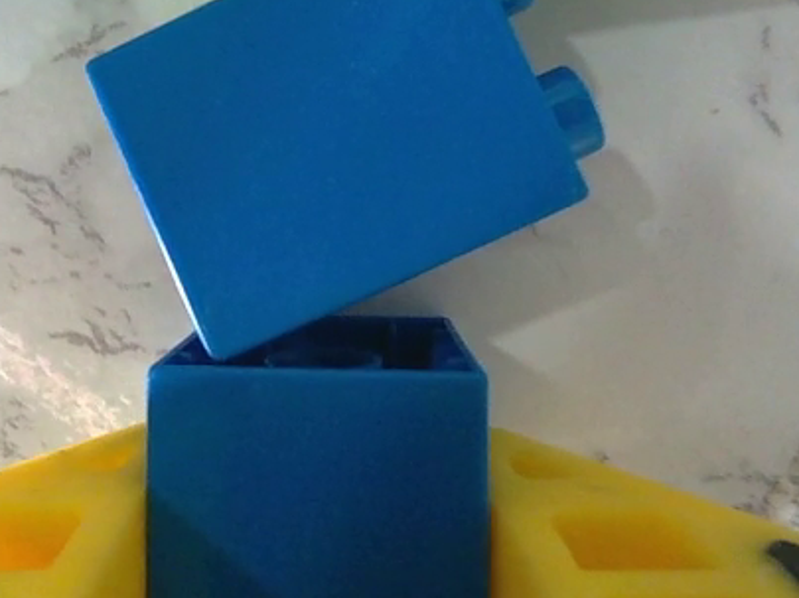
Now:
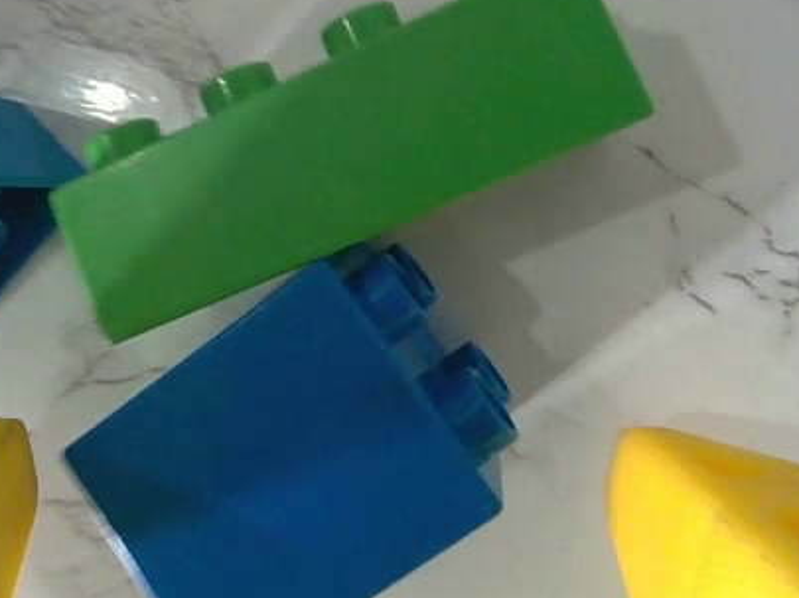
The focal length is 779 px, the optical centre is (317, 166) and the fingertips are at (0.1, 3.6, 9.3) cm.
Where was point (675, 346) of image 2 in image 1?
[730, 160]
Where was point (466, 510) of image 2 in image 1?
[550, 191]
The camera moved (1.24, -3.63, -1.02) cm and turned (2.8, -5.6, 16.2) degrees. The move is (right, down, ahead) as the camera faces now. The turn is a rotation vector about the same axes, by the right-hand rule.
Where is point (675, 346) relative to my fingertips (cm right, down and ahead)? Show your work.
Match in image 1: (730, 160)
Lens distortion: small
With the camera's turn undone = (730, 160) rotated by (-2.8, 5.6, -16.2) degrees = (817, 66)
Shift in y = 66 − 346 = -280 px
Pixels from centre = 66 − 166 = -100 px
Depth = (focal length × move down − pixels from centre × move ahead) ÷ shift = (779 × (-3.63) − (-100) × (-1.02)) ÷ (-280) = (-2827.77 − 102) ÷ (-280) = -2929.77 ÷ (-280) = 10.5 cm
Right of the camera = (x − centre x) × depth ÷ focal length = (675 − 317) × 10.5 ÷ 779 = 4.8 cm
Down from the camera = (y − centre y) × depth ÷ focal length = (346 − 166) × 10.5 ÷ 779 = 2.4 cm
Offset = (right, down, depth) − fingertips = (4.8, 2.4, 10.5) − (0.1, 3.6, 9.3) = (4.7, -1.2, 1.2) cm
Would closing now pinch that exact spot? no
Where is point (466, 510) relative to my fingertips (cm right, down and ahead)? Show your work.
Match in image 1: (550, 191)
Lens distortion: small
With the camera's turn undone = (550, 191) rotated by (-2.8, 5.6, -16.2) degrees = (638, 151)
Shift in y = 151 − 510 = -359 px
Pixels from centre = 151 − 166 = -15 px
Depth = (focal length × move down − pixels from centre × move ahead) ÷ shift = (779 × (-3.63) − (-15) × (-1.02)) ÷ (-359) = (-2827.77 − 15.3) ÷ (-359) = -2843.07 ÷ (-359) = 7.9 cm
Right of the camera = (x − centre x) × depth ÷ focal length = (466 − 317) × 7.9 ÷ 779 = 1.5 cm
Down from the camera = (y − centre y) × depth ÷ focal length = (510 − 166) × 7.9 ÷ 779 = 3.5 cm
Offset = (right, down, depth) − fingertips = (1.5, 3.5, 7.9) − (0.1, 3.6, 9.3) = (1.4, -0.1, -1.4) cm
Would closing now pinch that exact spot? yes
